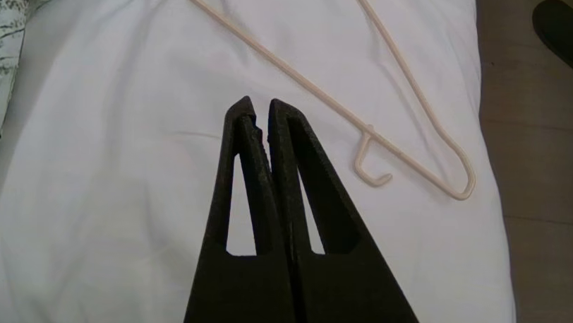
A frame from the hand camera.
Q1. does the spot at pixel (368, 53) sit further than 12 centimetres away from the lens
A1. Yes.

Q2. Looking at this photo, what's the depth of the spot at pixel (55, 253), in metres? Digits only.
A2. 0.230

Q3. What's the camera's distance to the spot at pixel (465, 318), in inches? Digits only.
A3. 9.9

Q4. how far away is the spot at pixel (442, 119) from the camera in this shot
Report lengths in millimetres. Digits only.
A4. 292

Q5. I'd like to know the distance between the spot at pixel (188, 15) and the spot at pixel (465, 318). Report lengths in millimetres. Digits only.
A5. 239

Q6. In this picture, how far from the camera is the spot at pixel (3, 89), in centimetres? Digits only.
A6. 23.3

